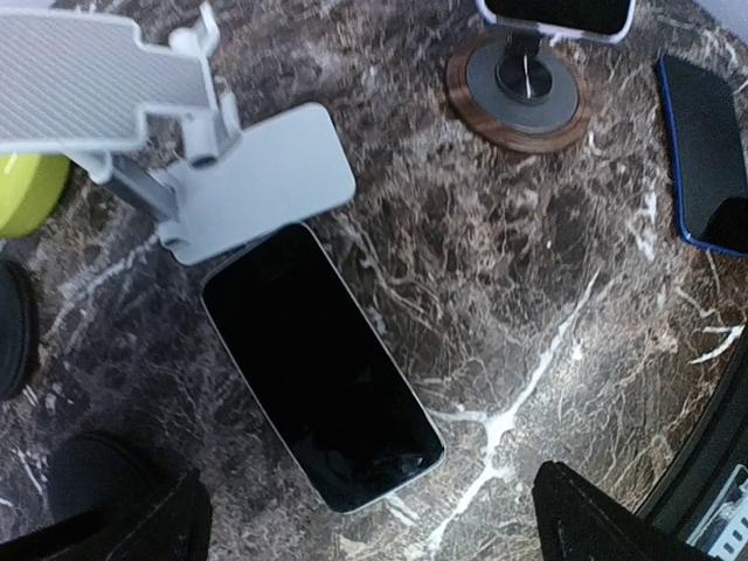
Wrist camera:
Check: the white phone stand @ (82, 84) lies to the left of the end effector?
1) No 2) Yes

2)

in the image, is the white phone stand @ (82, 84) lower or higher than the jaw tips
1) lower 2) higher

2)

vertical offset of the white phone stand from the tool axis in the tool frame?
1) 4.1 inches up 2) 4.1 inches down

1)

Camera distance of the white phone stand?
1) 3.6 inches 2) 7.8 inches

1)

